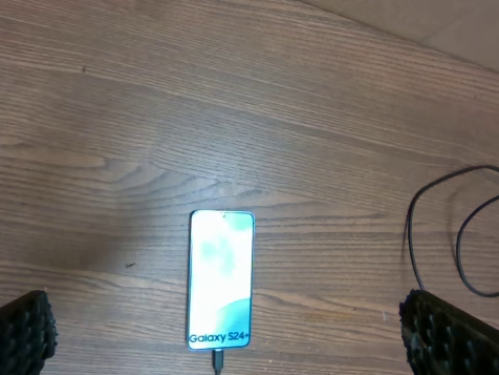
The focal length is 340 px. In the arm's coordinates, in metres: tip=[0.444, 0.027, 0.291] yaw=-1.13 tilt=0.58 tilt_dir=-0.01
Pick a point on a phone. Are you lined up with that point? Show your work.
Phone: at (224, 328)
Spot straight below the gripper: (141, 235)
Gap right in the image ≈ 0.095 m
Gap up in the image ≈ -0.106 m
Image right, in the arm's axes = (cos(yaw), sin(yaw)) = (cos(-1.13), sin(-1.13)) = (0.427, -0.904)
Image up, in the arm's axes = (-sin(yaw), cos(yaw)) = (0.904, 0.427)
Move = gap right × image right + gap up × image up = 0.095 × (0.427, -0.904) + (-0.106) × (0.904, 0.427) = (-0.055, -0.131) m
Goal = tip + move = (0.444, 0.027) + (-0.055, -0.131) = (0.389, -0.104) m
Distance to move = √((-0.055)² + (-0.131)²) = 0.142 m
Lined up (within 0.02 m)? 0.142 ≥ 0.02, so no
